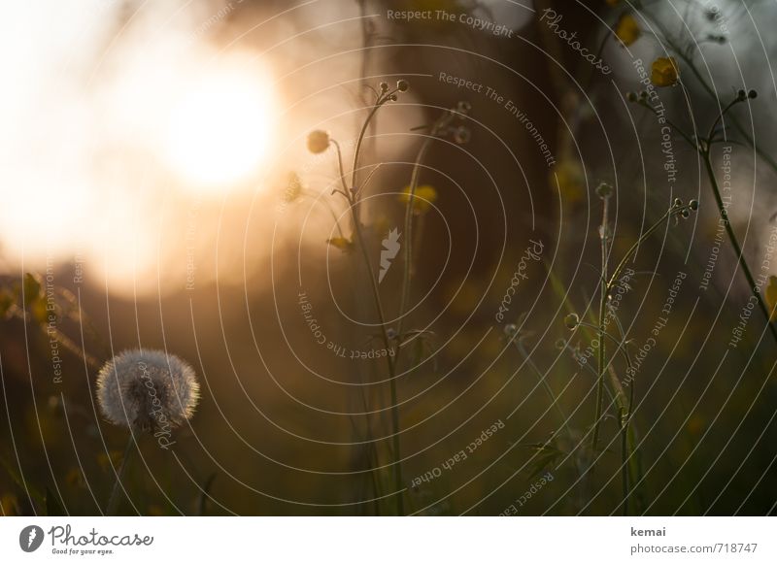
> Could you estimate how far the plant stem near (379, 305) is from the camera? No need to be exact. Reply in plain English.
The plant stem near (379, 305) lies at roughly 52 centimetres from the camera.
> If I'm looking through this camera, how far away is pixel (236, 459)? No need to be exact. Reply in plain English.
In camera coordinates, pixel (236, 459) has a depth of 54 centimetres.
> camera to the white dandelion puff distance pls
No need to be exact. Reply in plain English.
The range from the camera to the white dandelion puff is 50 centimetres.
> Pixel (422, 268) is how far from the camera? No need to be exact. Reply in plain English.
Along the camera's viewing axis, pixel (422, 268) is 55 centimetres out.
